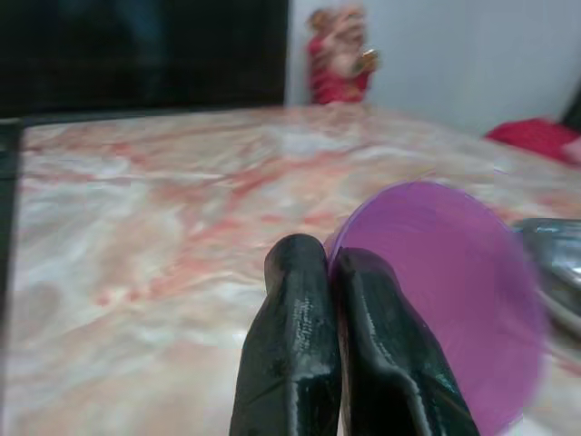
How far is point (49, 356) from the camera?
0.250 metres

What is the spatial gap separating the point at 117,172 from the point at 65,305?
0.280 metres

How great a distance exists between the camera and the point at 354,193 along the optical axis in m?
0.514

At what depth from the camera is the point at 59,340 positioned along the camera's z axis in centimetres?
26.2

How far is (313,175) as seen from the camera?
55.8 centimetres

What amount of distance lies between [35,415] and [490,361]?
0.244 meters

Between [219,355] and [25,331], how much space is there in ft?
0.466

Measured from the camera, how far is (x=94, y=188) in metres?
0.478

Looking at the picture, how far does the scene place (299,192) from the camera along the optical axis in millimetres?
505

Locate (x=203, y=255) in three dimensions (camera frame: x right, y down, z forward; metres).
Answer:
(-0.088, 0.037, 0.363)

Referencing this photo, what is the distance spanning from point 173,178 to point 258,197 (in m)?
0.130

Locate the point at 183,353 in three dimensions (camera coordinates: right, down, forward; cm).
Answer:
(-7.7, 9.5, 26.0)

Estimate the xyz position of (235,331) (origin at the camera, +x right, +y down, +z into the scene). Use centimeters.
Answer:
(-4.4, 8.6, 28.0)

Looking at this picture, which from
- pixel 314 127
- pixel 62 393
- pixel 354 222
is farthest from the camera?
pixel 314 127

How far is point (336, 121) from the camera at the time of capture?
88.7 centimetres

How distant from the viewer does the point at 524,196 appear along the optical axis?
549mm

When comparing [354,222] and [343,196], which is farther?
[343,196]

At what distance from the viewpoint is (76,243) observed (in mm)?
366

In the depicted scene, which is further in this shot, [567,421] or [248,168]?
[248,168]

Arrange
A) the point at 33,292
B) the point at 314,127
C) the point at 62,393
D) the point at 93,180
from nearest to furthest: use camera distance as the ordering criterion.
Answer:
1. the point at 62,393
2. the point at 33,292
3. the point at 93,180
4. the point at 314,127

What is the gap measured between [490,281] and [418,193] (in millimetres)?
42

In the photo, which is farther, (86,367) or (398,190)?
(86,367)

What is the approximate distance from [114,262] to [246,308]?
139mm
